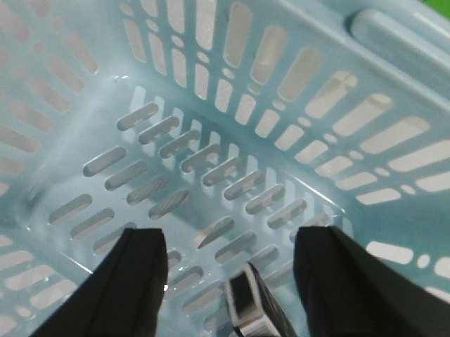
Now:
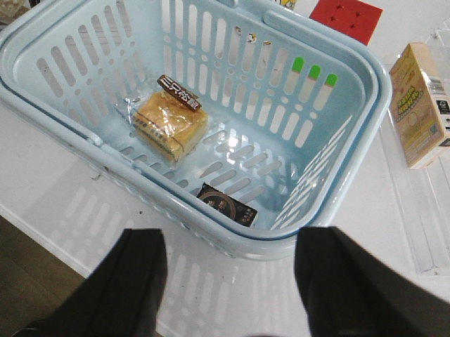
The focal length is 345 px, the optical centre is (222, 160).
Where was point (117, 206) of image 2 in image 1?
hidden
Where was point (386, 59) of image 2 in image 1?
out of view
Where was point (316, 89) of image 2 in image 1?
[437, 167]
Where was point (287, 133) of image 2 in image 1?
[346, 182]
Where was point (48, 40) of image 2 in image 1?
out of view
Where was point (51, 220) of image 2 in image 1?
out of view
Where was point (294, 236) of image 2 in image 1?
out of view
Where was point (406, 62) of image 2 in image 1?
out of view
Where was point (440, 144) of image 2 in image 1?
out of view
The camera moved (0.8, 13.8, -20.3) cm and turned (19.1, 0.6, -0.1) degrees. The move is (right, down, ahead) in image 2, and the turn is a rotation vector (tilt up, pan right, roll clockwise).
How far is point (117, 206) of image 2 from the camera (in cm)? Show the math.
Match in image 1: hidden, so can't triangulate
Depth ≈ 43.1 cm
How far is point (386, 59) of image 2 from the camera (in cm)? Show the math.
Match in image 1: out of view, so can't triangulate
Depth ≈ 57.2 cm
